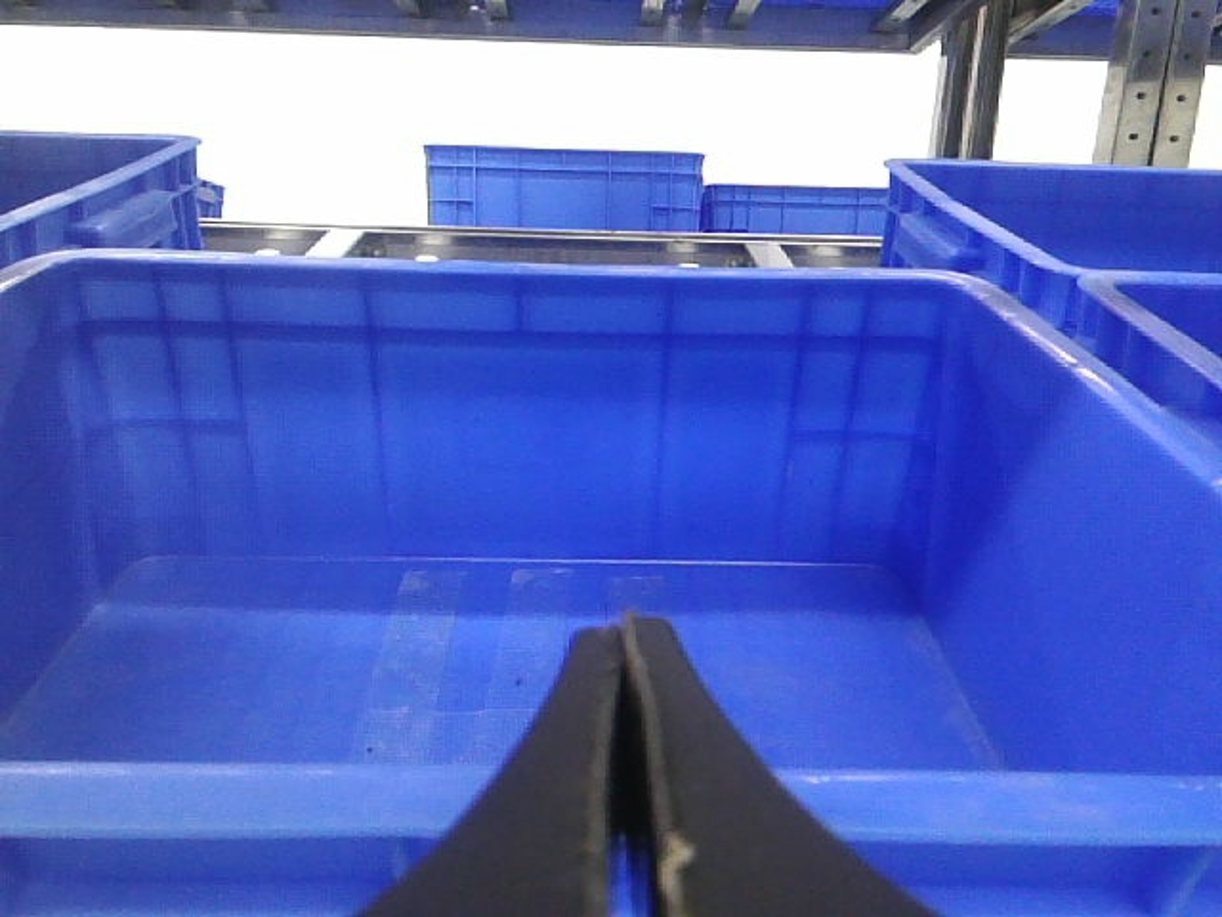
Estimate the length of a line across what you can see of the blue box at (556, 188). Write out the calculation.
Actual span ≈ 32.8 cm
Edges: (429, 185), (700, 193)
Span in pixels = √((700 − 429)² + (193 − 185)²) = 271 px
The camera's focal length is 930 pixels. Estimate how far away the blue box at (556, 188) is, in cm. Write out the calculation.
Depth = focal length × actual span ÷ span in pixels = 930 × 32.8 ÷ 271 = 112.6 cm
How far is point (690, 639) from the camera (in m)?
0.420
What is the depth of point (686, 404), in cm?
43.2
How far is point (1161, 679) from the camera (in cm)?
27.1
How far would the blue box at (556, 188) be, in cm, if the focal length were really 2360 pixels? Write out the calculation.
Depth = focal length × actual span ÷ span in pixels = 2360 × 32.8 ÷ 271 = 285.6 cm
